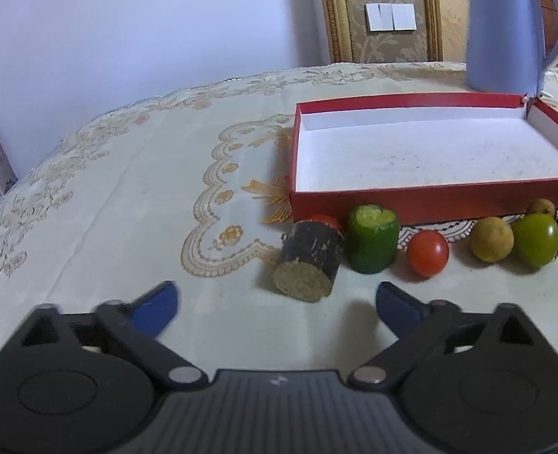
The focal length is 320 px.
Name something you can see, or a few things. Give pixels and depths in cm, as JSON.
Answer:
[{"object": "yellowish fruit", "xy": [491, 242], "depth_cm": 15.7}, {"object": "green cucumber chunk", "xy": [372, 242], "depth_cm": 17.3}, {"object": "green tomato", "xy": [538, 238], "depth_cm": 14.2}, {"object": "red tomato", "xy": [428, 253], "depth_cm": 16.2}, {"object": "red tray", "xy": [434, 198], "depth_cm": 18.9}]

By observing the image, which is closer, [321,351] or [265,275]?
[321,351]

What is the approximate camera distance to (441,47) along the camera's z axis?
2.708 ft

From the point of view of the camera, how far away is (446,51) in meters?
0.860

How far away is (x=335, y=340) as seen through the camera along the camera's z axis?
15.1 centimetres

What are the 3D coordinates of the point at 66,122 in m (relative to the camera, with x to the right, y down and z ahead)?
(-0.719, -0.340, 0.845)

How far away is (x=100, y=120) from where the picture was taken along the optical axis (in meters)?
0.628

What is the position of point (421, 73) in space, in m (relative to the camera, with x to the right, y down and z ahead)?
(0.278, -0.292, 0.512)

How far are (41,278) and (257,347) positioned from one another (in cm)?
21.2

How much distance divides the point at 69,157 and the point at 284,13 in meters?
0.738

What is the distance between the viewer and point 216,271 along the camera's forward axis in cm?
20.2

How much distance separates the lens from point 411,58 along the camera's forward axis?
0.851 metres

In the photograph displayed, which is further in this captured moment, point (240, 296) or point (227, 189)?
point (227, 189)

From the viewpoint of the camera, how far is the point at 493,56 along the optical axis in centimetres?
36.0

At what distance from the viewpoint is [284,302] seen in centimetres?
17.5

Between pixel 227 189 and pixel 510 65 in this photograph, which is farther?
pixel 510 65

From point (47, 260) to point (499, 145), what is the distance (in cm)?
47.1

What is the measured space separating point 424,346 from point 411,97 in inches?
12.94
